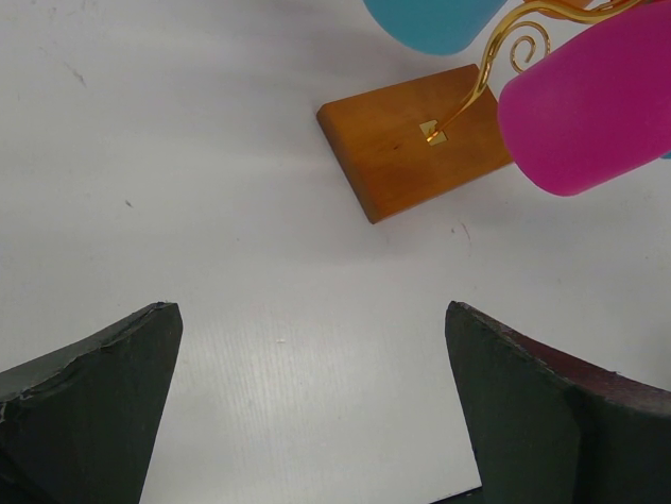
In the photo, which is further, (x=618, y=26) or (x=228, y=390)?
(x=228, y=390)

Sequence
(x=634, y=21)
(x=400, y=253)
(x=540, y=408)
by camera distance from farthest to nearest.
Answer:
(x=400, y=253), (x=634, y=21), (x=540, y=408)

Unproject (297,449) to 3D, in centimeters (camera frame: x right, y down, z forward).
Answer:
(-2.9, 15.2, 35.3)

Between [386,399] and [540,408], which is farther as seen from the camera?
[386,399]

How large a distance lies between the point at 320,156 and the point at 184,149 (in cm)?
12.4

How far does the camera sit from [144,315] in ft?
0.407

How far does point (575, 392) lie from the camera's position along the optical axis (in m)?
0.078

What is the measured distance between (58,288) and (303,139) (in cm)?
24.1

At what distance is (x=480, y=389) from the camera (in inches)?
4.65

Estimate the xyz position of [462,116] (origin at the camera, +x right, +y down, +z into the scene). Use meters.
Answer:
(0.133, -0.142, 0.490)

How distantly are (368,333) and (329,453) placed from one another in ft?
0.338

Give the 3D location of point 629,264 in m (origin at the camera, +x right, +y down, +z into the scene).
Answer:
(0.345, 0.014, 0.553)

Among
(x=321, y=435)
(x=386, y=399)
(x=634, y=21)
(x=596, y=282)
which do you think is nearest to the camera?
(x=634, y=21)

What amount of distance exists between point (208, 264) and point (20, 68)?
0.706 ft

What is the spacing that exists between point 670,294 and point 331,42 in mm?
495

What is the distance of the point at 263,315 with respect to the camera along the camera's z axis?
37.2 cm

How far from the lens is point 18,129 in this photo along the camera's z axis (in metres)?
0.339

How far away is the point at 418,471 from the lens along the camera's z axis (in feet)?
1.262

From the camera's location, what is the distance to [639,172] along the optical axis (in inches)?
24.13

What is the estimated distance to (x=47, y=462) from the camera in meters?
0.075

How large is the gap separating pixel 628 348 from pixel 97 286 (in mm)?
535

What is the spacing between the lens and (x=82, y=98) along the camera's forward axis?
36.5 centimetres

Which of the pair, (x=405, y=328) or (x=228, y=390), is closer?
(x=228, y=390)
